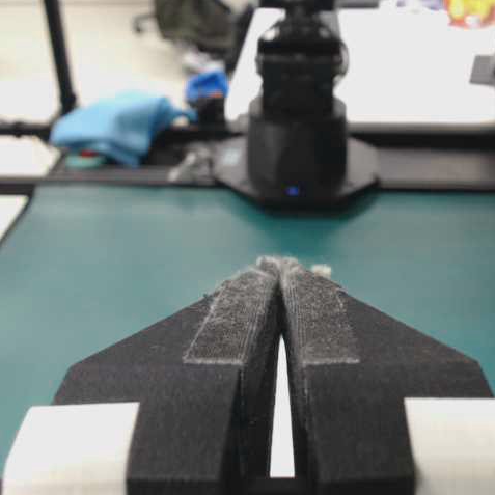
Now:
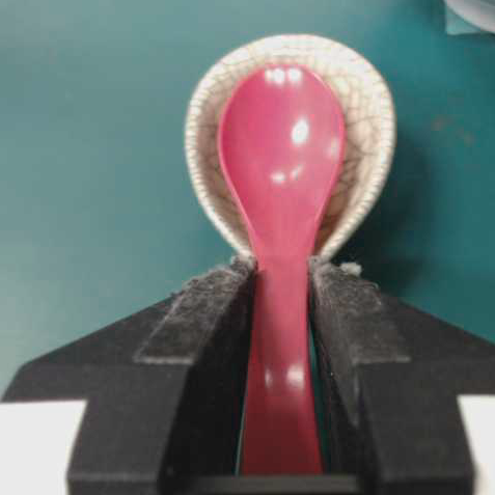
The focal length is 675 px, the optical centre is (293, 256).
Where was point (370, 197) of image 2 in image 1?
out of view
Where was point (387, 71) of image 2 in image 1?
out of view
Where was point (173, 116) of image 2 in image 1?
out of view
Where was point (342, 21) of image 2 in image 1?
out of view
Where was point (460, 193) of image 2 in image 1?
out of view
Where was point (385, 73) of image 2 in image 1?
out of view
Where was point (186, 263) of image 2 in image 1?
out of view
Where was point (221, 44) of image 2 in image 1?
out of view
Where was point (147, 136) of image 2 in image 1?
out of view
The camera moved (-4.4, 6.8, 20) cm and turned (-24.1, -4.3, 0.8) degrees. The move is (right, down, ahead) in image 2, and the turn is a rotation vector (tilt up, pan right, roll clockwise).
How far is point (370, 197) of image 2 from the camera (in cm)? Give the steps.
In image 1: out of view, so can't triangulate
Estimated depth ≈ 18.5 cm
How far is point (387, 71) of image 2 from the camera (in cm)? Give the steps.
In image 1: out of view, so can't triangulate
Estimated depth ≈ 25.1 cm
